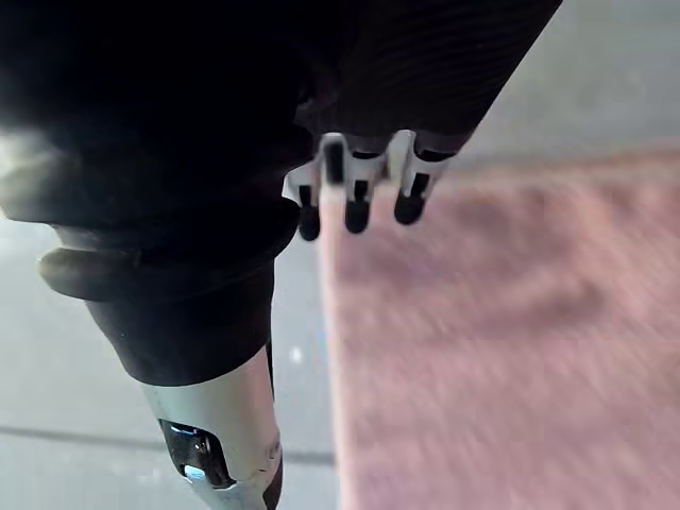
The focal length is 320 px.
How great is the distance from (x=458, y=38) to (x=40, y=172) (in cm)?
7.3

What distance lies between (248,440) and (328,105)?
0.264 ft

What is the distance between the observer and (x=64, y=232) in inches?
1.91

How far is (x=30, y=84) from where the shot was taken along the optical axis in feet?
0.125

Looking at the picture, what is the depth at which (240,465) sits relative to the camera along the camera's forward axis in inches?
3.00

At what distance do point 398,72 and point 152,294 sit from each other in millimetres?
64

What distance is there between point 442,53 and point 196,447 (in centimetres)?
9.7

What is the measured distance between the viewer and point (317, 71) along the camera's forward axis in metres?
0.056

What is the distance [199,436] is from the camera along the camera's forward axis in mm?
69

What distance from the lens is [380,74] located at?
0.066 meters

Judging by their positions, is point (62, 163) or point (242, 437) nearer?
point (62, 163)

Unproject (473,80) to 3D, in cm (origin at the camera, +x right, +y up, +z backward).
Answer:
(3.2, 4.2, -7.1)

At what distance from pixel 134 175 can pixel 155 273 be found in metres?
0.015

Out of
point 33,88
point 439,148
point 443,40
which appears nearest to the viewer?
point 33,88

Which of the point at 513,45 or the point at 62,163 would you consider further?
the point at 513,45

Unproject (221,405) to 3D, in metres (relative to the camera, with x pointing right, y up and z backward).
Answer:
(-0.024, -0.030, -0.069)

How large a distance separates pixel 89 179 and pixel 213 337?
32 millimetres

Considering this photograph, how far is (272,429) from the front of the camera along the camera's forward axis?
84 millimetres

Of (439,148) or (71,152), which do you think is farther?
(439,148)

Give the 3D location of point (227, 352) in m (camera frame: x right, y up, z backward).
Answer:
(-0.021, -0.017, -0.065)

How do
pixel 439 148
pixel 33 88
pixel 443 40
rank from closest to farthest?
pixel 33 88 → pixel 443 40 → pixel 439 148

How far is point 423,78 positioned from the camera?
0.068 metres

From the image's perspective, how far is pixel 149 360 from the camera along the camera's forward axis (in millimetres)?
60
